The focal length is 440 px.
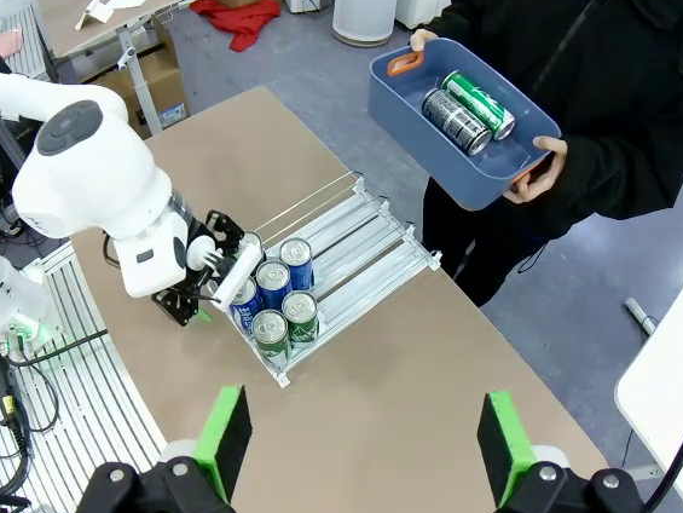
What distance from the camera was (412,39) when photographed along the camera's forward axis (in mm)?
695

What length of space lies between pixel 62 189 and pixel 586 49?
727 millimetres

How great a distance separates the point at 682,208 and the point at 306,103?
2.447 metres

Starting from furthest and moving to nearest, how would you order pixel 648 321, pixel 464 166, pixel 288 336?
pixel 648 321 → pixel 288 336 → pixel 464 166

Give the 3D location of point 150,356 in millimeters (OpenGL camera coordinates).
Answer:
(-344, -175, -715)

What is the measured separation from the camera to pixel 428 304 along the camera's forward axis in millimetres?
792

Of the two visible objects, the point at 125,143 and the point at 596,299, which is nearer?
the point at 125,143

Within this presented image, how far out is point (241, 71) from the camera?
7.898ft

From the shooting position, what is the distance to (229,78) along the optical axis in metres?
2.375

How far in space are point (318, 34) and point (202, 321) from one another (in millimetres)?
2464

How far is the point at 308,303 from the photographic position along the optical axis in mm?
632

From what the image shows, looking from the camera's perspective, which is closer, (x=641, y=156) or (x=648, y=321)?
(x=641, y=156)

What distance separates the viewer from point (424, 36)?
27.22 inches

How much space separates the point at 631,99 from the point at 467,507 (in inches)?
28.25

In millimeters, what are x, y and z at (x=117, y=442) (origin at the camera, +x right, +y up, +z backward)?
(-461, -371, -751)

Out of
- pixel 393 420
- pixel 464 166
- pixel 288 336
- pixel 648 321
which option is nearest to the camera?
pixel 464 166

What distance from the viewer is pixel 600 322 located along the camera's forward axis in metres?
1.795

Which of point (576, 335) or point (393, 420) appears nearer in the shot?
point (393, 420)

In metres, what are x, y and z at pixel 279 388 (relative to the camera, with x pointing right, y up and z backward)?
(-0.105, -0.221, -0.703)

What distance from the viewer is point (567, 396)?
1624 mm

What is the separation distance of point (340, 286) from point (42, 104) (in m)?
0.577

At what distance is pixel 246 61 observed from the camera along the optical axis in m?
2.461

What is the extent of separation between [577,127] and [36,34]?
2180mm
